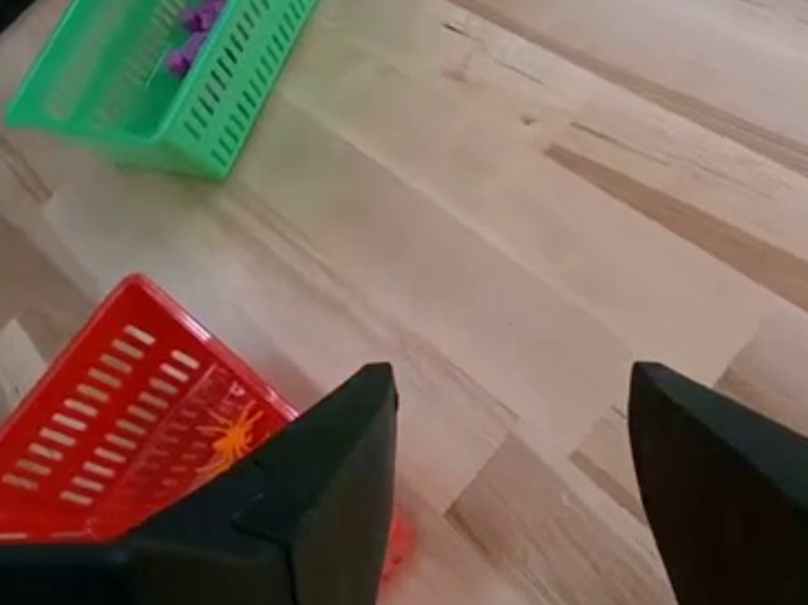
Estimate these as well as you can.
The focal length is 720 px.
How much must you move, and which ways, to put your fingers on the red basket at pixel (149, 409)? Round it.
5 inches to the left, 4 inches down and 6 inches forward
